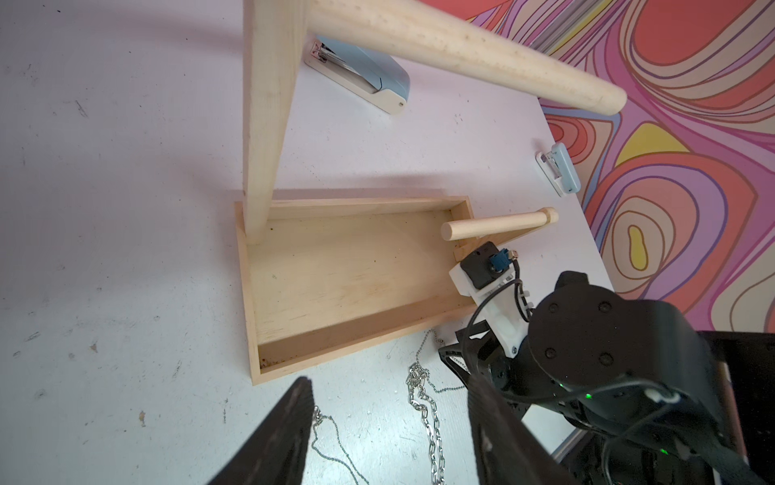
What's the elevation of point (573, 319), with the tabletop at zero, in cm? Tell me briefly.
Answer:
Its height is 20 cm.
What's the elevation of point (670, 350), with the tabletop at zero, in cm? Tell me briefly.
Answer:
Its height is 24 cm.
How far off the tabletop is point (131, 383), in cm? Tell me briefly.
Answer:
It's 0 cm up.
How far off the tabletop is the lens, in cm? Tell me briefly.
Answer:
It's 30 cm up.
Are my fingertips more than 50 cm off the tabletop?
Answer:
No
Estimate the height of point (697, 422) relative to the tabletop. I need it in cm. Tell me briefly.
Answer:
Its height is 23 cm.
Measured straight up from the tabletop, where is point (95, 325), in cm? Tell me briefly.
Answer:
Its height is 0 cm.
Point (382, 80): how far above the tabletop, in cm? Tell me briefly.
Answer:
Its height is 4 cm.
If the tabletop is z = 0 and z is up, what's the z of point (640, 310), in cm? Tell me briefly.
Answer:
It's 23 cm up.
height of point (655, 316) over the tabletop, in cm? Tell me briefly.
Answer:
It's 23 cm up.
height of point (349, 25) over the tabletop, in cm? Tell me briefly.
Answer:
Its height is 24 cm.
